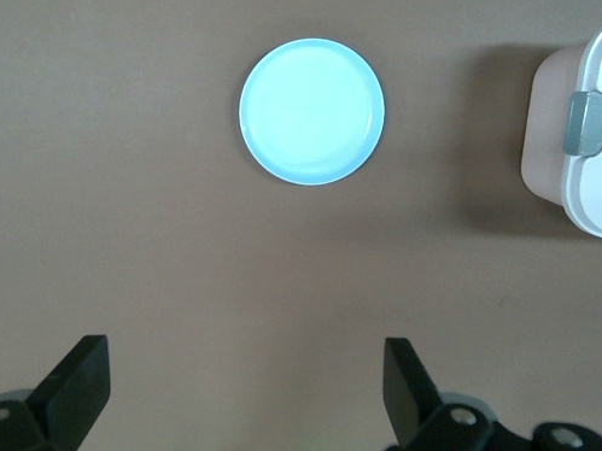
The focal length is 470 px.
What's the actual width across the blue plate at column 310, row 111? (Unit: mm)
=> 187 millimeters.
